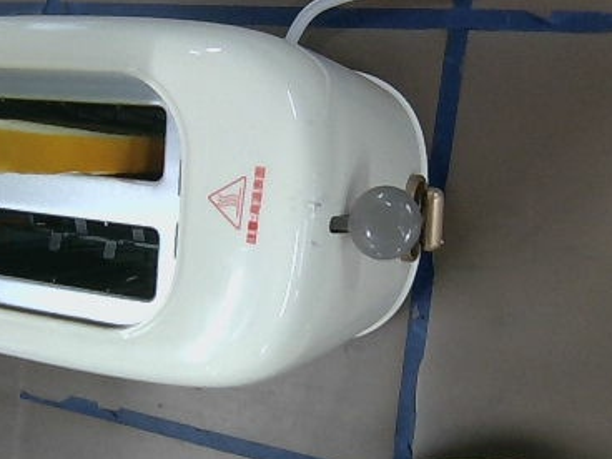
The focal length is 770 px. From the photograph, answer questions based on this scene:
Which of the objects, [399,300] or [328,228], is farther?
[399,300]

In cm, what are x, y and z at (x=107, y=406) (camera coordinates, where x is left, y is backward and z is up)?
(12.2, -46.3, -10.9)

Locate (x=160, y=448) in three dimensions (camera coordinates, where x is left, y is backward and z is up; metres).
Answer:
(0.087, -0.451, -0.131)

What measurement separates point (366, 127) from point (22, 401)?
31.9 centimetres

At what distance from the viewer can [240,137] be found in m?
0.25

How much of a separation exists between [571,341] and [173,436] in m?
0.23

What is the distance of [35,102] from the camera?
288 millimetres

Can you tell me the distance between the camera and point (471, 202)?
0.38m

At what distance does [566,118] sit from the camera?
36.8cm

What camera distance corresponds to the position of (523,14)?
373 mm

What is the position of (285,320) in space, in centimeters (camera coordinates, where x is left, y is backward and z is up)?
(0.7, -25.1, -3.0)

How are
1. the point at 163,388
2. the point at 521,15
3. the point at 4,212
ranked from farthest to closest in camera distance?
the point at 163,388 → the point at 521,15 → the point at 4,212

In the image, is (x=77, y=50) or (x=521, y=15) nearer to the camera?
(x=77, y=50)

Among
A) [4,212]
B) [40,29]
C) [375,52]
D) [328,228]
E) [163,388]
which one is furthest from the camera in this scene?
[163,388]

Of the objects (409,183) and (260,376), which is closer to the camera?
(260,376)

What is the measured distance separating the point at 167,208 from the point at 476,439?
214 millimetres

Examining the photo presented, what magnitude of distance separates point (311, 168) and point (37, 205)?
0.355ft

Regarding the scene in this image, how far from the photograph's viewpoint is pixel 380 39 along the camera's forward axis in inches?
15.61

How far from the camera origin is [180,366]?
0.861 feet

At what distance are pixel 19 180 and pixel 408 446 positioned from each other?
23.7 centimetres

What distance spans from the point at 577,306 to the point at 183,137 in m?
0.21

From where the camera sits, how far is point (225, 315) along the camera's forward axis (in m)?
0.25

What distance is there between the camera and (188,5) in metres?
0.43
